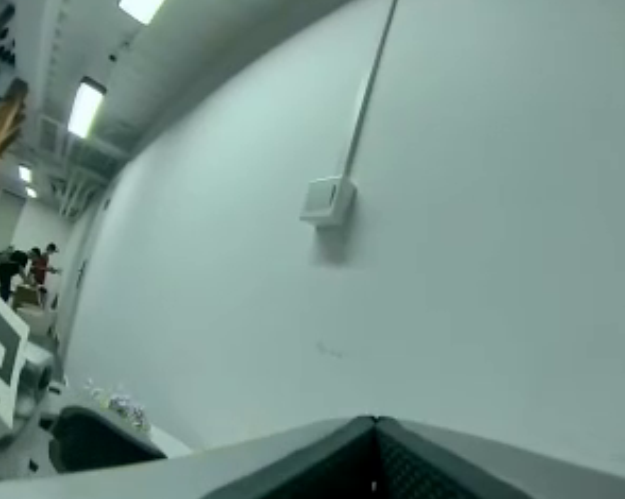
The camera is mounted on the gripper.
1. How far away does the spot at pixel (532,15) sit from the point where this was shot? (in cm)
42.4cm
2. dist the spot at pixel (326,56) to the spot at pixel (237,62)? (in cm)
89.5cm
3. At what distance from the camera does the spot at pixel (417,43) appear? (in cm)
61.2cm
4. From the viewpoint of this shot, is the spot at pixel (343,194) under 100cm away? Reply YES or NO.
YES
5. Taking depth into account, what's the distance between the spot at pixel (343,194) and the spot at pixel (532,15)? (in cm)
49.1cm
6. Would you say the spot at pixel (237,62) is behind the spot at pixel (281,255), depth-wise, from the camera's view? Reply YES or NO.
YES
